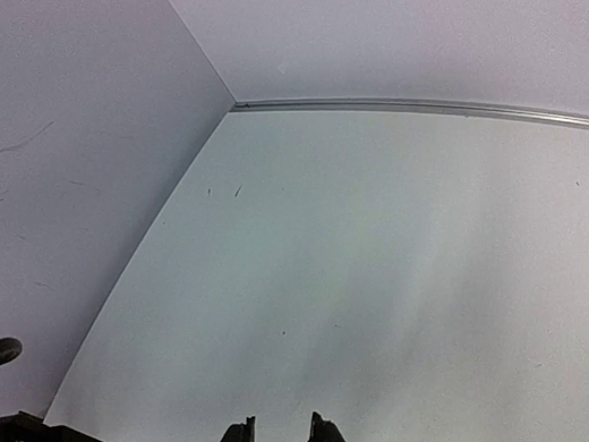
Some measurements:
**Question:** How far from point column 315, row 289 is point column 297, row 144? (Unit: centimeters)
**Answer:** About 26.7 cm.

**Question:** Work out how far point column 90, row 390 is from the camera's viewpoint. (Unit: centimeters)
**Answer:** About 50.1 cm.

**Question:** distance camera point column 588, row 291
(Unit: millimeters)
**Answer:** About 318 mm.

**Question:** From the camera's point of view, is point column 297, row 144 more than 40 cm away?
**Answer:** Yep.

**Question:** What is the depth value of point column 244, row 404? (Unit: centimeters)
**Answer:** About 40.4 cm.

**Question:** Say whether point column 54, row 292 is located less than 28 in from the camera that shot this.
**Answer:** Yep.

